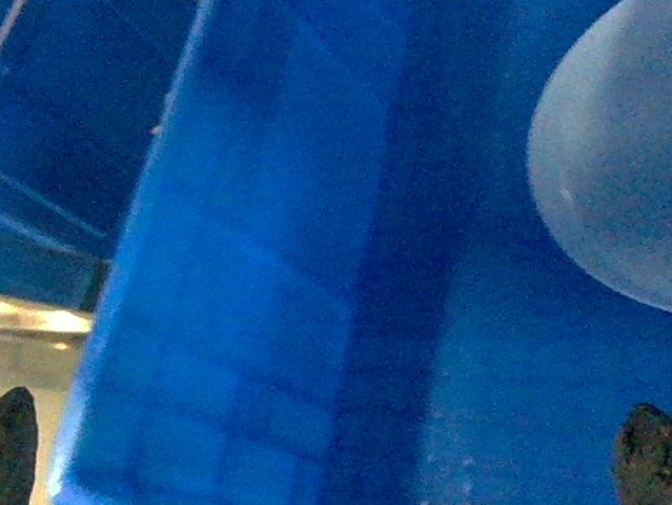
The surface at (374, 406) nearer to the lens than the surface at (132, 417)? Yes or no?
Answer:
No.
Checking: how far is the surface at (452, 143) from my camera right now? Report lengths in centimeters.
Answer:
~43.9 cm.
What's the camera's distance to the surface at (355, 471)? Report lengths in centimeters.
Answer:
~36.8 cm.
